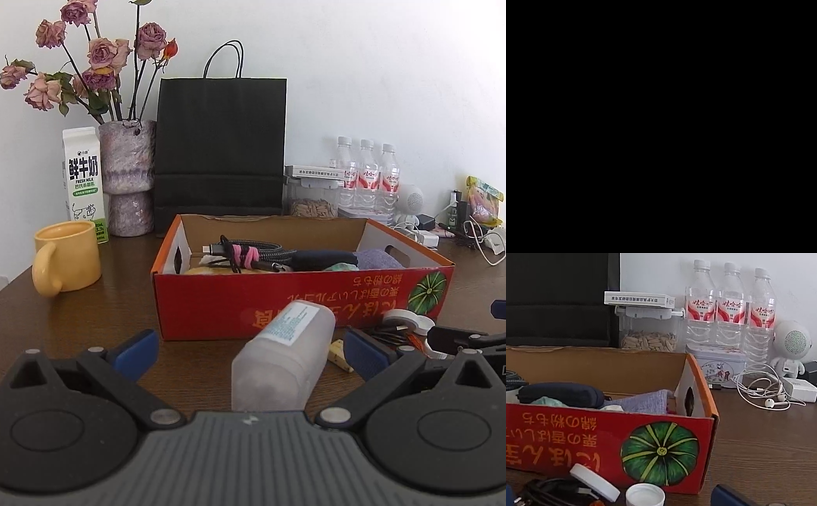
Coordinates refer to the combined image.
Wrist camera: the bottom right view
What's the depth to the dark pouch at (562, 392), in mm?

276 millimeters

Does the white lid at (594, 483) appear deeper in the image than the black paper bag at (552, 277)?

nope

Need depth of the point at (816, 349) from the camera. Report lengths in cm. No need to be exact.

65 centimeters

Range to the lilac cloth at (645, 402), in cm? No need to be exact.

32 centimeters

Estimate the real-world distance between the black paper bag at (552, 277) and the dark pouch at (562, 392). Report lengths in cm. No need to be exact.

34 centimeters

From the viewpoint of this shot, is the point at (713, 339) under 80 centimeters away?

yep

